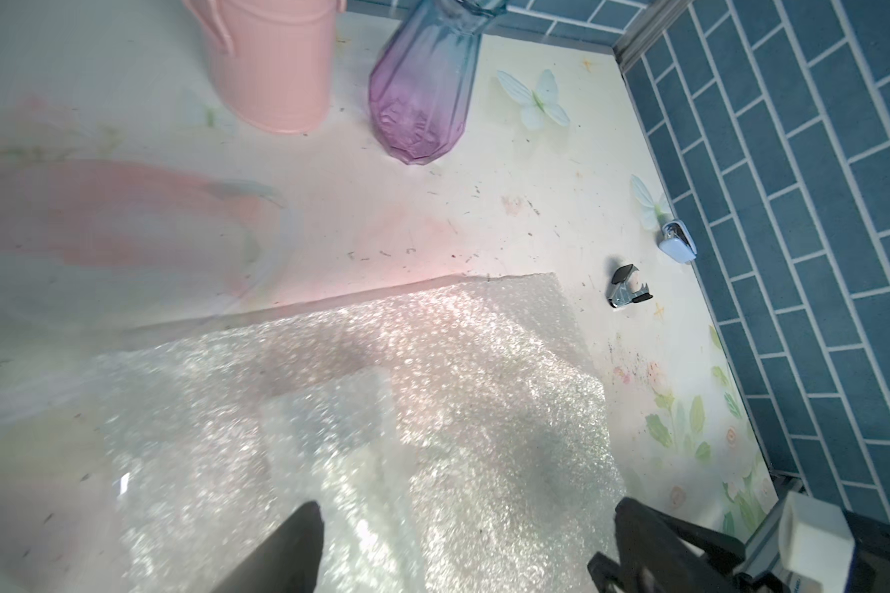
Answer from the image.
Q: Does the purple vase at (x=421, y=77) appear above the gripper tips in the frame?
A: Yes.
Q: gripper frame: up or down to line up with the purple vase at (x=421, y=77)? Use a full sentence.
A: In the gripper frame, the vertical direction toward the purple vase at (x=421, y=77) is up.
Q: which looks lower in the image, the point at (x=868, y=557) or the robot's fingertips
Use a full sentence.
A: The point at (x=868, y=557) is lower in the image.
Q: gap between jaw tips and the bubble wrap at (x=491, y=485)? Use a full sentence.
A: Measured from the fingertips, the bubble wrap at (x=491, y=485) is 23.2 centimetres away.
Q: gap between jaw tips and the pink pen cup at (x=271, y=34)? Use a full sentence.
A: Measured from the fingertips, the pink pen cup at (x=271, y=34) is 27.4 centimetres away.
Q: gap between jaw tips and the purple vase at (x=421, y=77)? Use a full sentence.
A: Measured from the fingertips, the purple vase at (x=421, y=77) is 28.7 centimetres away.
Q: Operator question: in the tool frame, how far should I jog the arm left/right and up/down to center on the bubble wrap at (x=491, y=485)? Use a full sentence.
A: Aligning the claw with the bubble wrap at (x=491, y=485) in gripper coordinates takes 2.0 centimetres right and 18.1 centimetres down.
